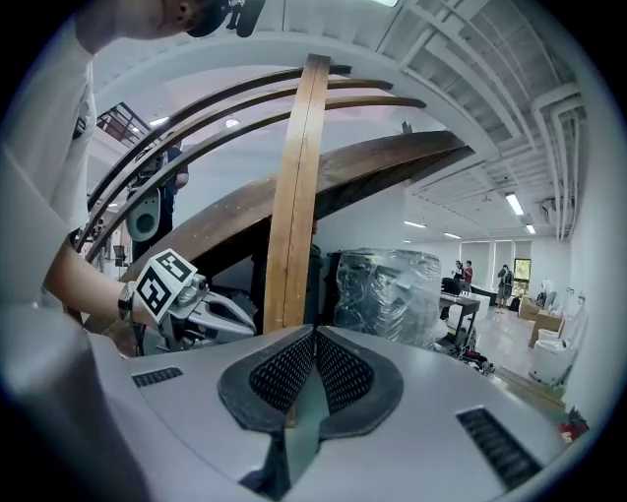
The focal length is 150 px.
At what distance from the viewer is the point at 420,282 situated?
2.453 feet

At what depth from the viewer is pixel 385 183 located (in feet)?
5.312

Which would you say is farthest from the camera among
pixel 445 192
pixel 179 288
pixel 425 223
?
pixel 425 223

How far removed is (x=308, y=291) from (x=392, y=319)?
2.102 ft

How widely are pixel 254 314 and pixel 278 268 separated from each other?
443mm

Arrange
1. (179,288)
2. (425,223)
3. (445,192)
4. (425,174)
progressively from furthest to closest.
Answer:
(425,223), (445,192), (425,174), (179,288)

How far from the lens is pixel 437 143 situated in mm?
863

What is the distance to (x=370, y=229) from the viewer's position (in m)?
2.121

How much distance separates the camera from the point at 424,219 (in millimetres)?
3812

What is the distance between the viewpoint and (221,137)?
21.11 inches

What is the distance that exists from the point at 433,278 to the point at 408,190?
2.468 m

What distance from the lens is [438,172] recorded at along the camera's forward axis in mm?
1684

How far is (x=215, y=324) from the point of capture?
0.179 m

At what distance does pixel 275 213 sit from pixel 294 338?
498 mm

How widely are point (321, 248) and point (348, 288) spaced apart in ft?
3.407

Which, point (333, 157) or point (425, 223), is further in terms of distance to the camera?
point (425, 223)

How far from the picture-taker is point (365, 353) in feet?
0.215

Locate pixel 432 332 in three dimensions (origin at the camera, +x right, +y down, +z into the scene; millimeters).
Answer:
(864, 591, 822)

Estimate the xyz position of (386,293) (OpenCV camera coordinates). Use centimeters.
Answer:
(40.4, 23.8, 75.9)

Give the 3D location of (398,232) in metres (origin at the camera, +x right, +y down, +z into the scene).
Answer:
(1.396, -0.303, 2.246)

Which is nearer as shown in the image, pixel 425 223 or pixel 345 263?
pixel 345 263

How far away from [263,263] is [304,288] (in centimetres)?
68.8

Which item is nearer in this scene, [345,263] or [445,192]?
[345,263]
